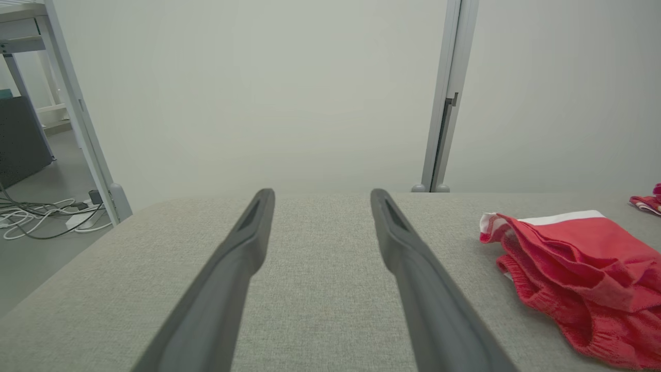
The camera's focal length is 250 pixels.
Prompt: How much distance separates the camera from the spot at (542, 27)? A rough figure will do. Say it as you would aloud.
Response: fifty-seven centimetres

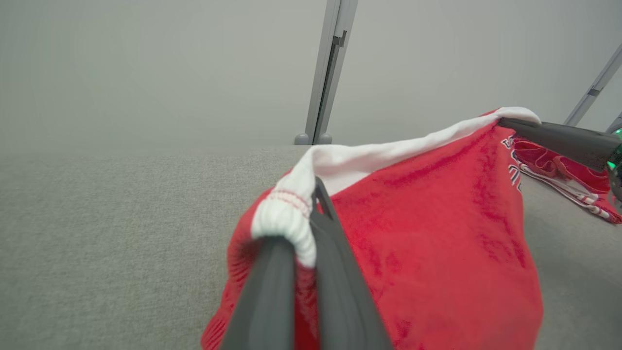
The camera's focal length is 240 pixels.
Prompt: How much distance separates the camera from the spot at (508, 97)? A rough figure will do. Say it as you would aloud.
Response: seventy-eight centimetres

